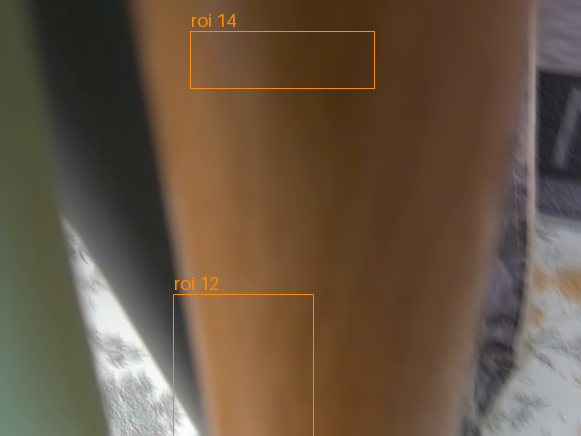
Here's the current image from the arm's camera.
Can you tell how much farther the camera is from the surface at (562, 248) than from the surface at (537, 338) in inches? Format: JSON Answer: {"answer_in": 2.6}
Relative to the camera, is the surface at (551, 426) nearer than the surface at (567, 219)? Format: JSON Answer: {"answer": true}
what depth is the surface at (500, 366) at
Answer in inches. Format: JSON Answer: {"answer_in": 14.5}
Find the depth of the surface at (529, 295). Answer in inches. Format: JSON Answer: {"answer_in": 14.8}
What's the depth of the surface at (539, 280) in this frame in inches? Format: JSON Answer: {"answer_in": 17.5}
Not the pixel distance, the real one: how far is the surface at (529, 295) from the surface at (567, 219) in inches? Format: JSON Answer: {"answer_in": 6.4}
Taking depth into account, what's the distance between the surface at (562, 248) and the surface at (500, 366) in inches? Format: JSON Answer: {"answer_in": 6.1}
